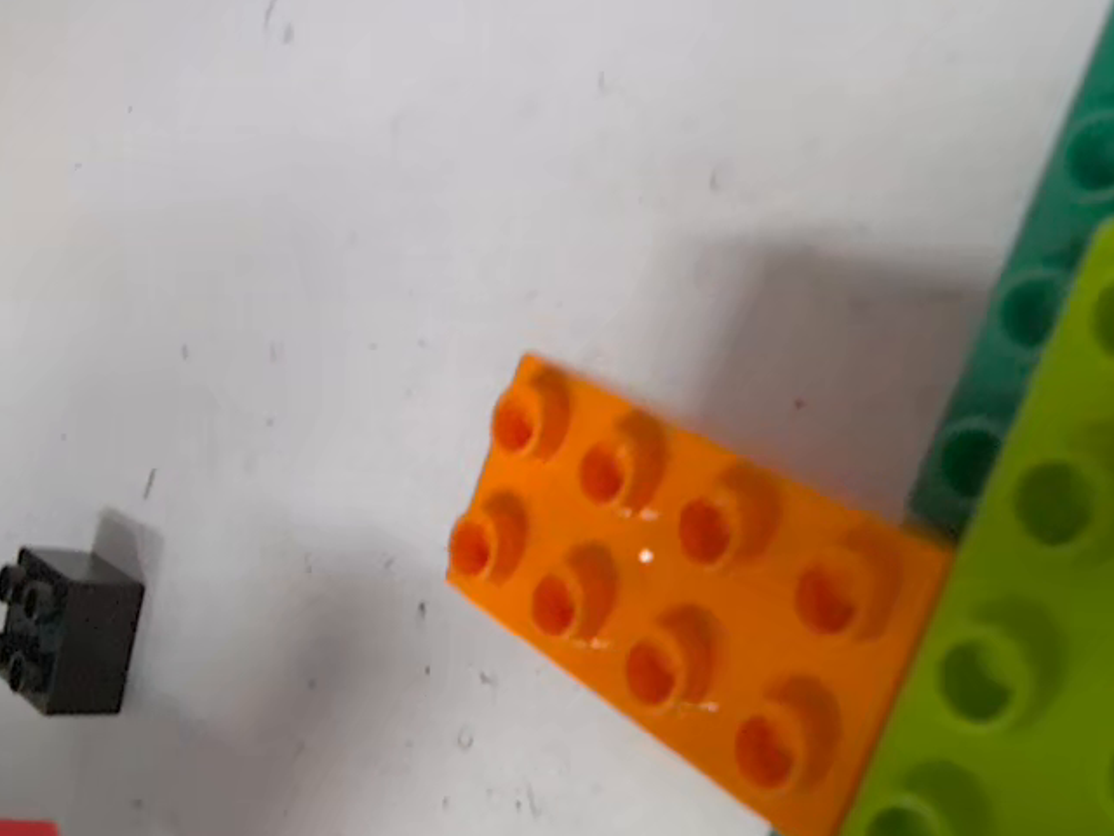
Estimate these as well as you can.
1. In a depth visualization where nearer surfaces are drawn brighter, which would appear darker, the black square brick at pixel (65, 636) or the orange brick at pixel (700, 593)?
The black square brick.
2. An instruction says 'move ___ from the orange brick at pixel (700, 593) to reach the black square brick at pixel (65, 636)' in the camera's view. Which word would make it wrong, right or left?
Right.
3. Using a depth slice that isolates whichever of the orange brick at pixel (700, 593) and the black square brick at pixel (65, 636) is nearer, would the slice contain the black square brick at pixel (65, 636)?
No.
4. If someone pokes the right side of the black square brick at pixel (65, 636) from the camera's perspective, does it slide farther or closer with respect to the orange brick at pixel (700, 593)?
Farther.
